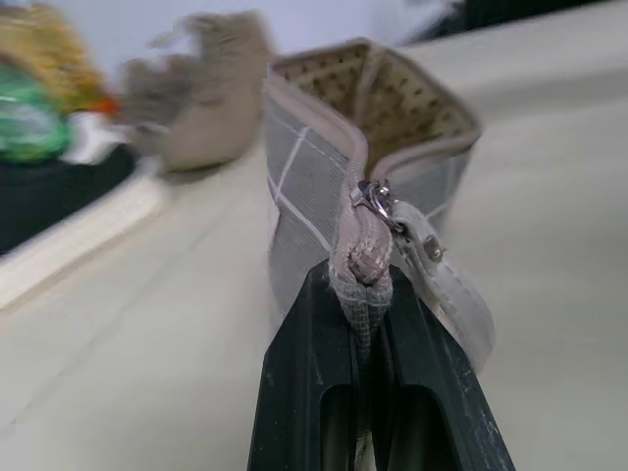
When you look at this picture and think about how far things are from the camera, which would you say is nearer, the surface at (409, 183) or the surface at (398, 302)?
the surface at (398, 302)

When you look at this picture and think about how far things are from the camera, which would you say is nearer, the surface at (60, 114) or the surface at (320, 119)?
the surface at (320, 119)

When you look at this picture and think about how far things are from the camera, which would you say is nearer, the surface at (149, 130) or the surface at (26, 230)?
the surface at (26, 230)

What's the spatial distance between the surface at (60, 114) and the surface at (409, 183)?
35.0 centimetres

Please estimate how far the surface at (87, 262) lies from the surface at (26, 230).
5.5 centimetres

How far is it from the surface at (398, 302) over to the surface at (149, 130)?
46.3 centimetres

